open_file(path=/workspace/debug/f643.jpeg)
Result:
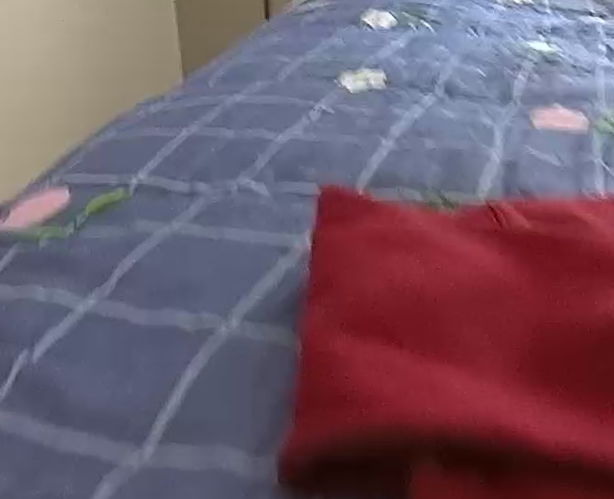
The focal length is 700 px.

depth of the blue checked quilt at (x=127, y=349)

26.3 cm.

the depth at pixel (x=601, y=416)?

19.7 cm.

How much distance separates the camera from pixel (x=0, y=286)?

30.5 cm.

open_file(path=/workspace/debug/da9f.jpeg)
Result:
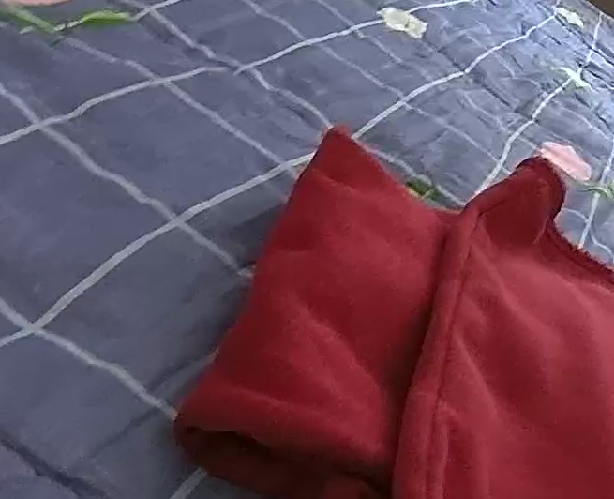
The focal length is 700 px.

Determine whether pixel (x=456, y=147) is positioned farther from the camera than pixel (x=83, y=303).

Yes.

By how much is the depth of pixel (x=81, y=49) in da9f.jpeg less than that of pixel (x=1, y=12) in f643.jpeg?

93.6 cm.

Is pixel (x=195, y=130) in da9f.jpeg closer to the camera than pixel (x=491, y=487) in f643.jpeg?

No.

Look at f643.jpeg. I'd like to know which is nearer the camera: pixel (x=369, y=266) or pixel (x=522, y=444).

Pixel (x=522, y=444).

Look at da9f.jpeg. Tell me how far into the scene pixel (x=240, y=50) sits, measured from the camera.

35.7 cm.

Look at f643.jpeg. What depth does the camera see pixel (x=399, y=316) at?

23.2 cm.

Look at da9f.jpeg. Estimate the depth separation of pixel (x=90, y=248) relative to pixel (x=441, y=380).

3.4 cm.

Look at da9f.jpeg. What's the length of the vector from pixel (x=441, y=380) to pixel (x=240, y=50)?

23.7 cm.

